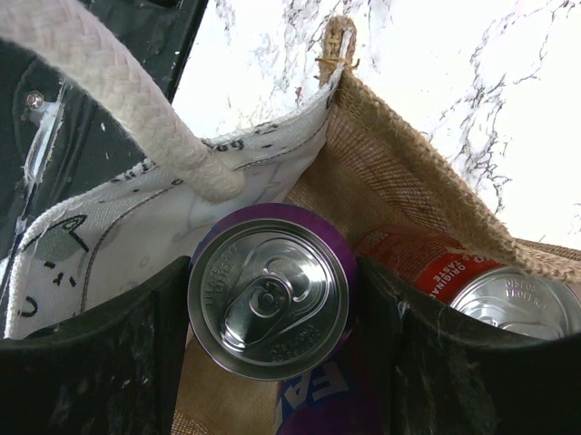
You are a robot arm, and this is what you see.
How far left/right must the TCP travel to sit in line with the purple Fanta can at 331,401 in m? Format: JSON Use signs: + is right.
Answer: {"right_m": 0.021}
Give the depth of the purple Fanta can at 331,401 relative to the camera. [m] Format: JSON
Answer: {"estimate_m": 0.135}
